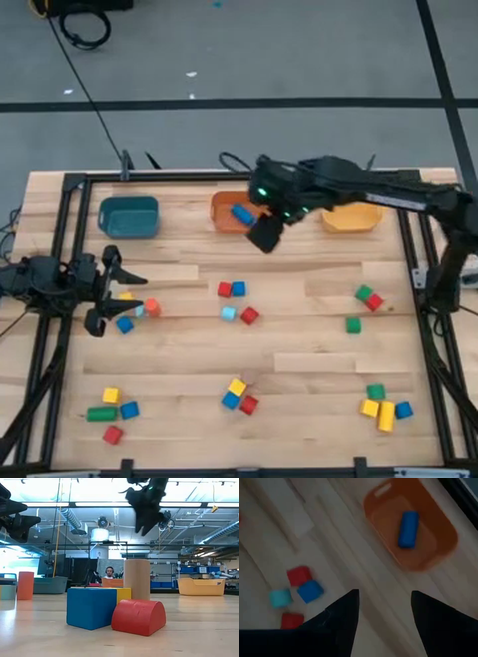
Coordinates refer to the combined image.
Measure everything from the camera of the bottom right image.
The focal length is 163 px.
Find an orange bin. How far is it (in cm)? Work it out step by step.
Position in the image: (440, 540)
Opposite edges: (383, 541), (436, 503)
Size in pixels = sqrt((436 - 383)^2 + (541 - 503)^2) = 65 px
Actual size: about 10.9 cm
Depth = focal length * actual size / size in pixels = 163 * 10.9 / 65 = 27.3 cm
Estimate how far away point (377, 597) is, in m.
0.307
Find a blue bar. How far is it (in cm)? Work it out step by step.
Position in the image: (408, 528)
Opposite edges: (405, 548), (411, 511)
Size in pixels = sqrt((411 - 405)^2 + (548 - 511)^2) = 37 px
Actual size: about 6.7 cm
Depth = focal length * actual size / size in pixels = 163 * 6.7 / 37 = 29.5 cm
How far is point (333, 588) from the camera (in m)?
0.308
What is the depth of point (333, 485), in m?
0.323
